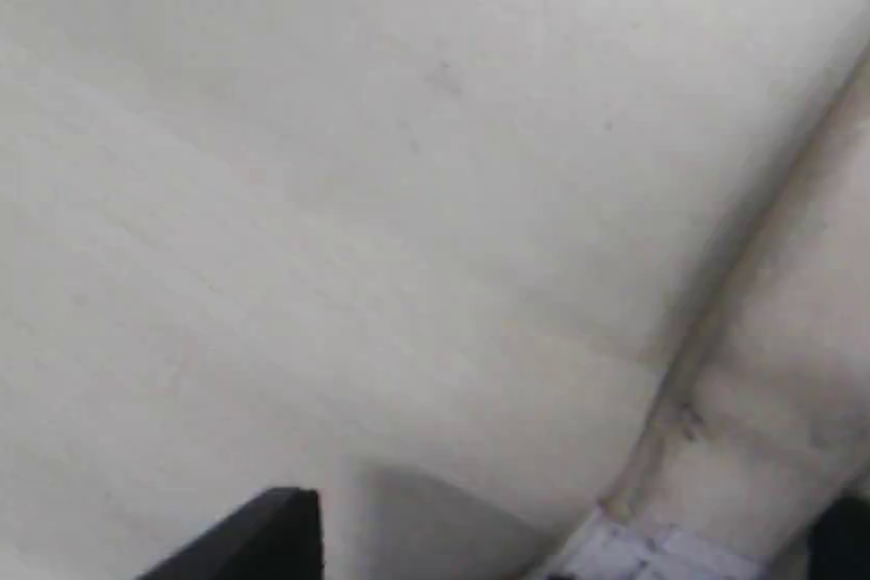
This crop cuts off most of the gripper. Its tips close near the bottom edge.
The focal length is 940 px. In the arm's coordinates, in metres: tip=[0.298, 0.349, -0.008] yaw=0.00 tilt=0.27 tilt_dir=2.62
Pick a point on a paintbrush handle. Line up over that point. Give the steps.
Paintbrush handle: at (825, 305)
Going straight down, the gripper lands at: (571, 558)
Error right in the image ≈ 0.028 m
Error up in the image ≈ 0.036 m
Image right, in the arm's axes = (cos(yaw), sin(yaw)) = (cos(0.00), sin(0.00)) = (1.000, 0.000)
Image up, in the arm's axes = (-sin(yaw), cos(yaw)) = (0.000, 1.000)
Move = error right × image right + error up × image up = 0.028 × (1.000, 0.000) + 0.036 × (0.000, 1.000) = (0.028, 0.036) m
New position = tip + move = (0.298, 0.349) + (0.028, 0.036) = (0.326, 0.385) m
Length of the move = √(0.028² + 0.036²) = 0.046 m
Already lined up (within 0.02 m)? 0.046 ≥ 0.02, so no
